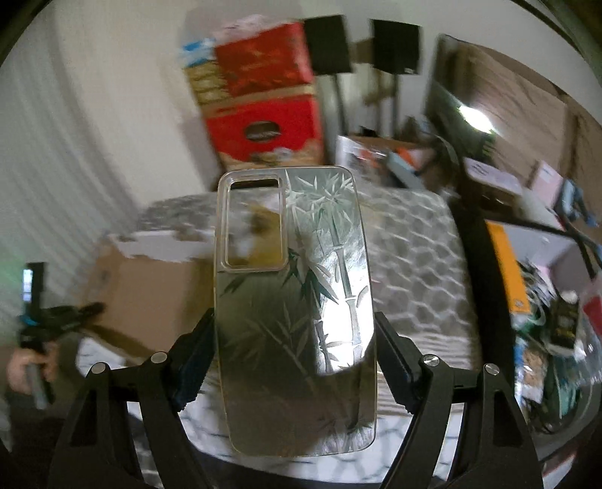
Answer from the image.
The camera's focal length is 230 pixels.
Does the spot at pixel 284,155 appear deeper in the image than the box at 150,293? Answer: yes
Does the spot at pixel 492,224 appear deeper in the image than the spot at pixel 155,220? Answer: no
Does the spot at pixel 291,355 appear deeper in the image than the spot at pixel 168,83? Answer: no
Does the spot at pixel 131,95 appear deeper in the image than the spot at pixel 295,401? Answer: yes
